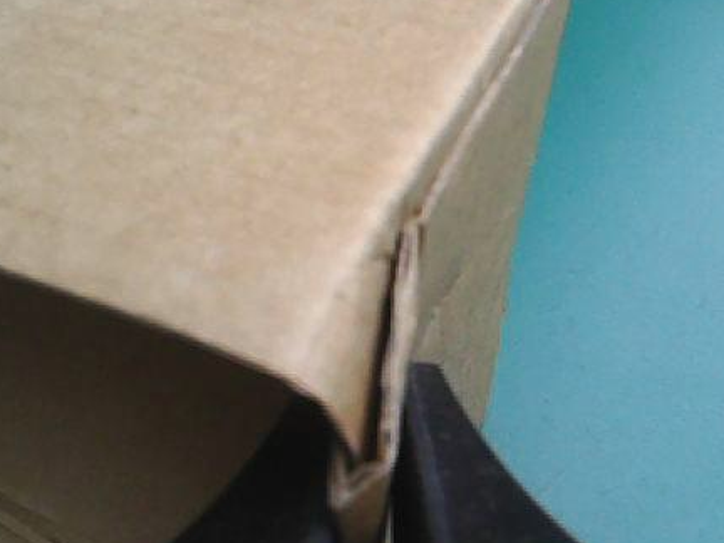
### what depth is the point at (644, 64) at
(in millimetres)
373 millimetres

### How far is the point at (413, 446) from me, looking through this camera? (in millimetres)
96 millimetres

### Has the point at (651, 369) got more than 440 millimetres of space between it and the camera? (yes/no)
no

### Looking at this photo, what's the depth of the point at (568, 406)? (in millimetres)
285 millimetres

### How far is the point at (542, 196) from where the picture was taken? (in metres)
0.33 metres

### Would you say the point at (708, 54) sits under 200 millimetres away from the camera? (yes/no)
no

